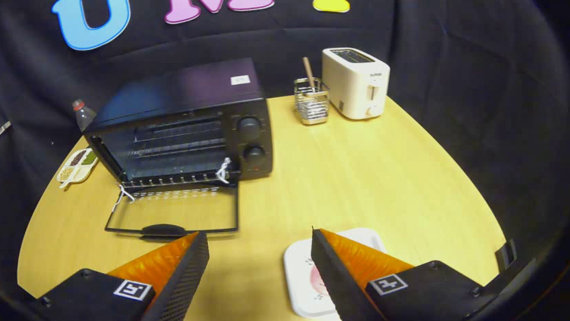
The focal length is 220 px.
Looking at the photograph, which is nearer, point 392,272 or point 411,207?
point 392,272

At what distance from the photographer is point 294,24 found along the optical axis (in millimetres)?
634

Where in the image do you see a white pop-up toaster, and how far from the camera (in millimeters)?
(357, 83), 485 millimeters

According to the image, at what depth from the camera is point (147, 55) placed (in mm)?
552

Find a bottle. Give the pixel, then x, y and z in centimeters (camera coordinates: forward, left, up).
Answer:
(82,112), at (35.3, 47.1, 11.9)

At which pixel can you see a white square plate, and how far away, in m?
(303, 278), 0.283 m

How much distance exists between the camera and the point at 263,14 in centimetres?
57.9

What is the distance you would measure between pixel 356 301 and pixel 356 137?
0.492 meters

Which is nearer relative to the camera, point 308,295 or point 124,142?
point 308,295

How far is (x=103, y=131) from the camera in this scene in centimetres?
28.2

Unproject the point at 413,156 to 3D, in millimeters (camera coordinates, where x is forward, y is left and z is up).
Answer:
(478, -311, 5)

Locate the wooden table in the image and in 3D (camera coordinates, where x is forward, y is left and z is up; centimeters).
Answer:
(377, 174), at (44.4, -19.5, -3.7)

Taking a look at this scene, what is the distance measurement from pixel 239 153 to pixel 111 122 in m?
0.236

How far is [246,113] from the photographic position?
32.5cm

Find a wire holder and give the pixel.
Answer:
(311, 102)

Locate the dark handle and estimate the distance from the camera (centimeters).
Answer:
(163, 228), 32.1 centimeters

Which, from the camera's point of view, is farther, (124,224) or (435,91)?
(435,91)

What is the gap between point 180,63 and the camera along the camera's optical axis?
0.617 metres

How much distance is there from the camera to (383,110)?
0.604 meters

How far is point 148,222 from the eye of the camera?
0.355 meters

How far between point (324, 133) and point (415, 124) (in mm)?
286

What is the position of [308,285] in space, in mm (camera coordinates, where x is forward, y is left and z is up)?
(275, -40, -206)

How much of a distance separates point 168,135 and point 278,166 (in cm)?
27.1
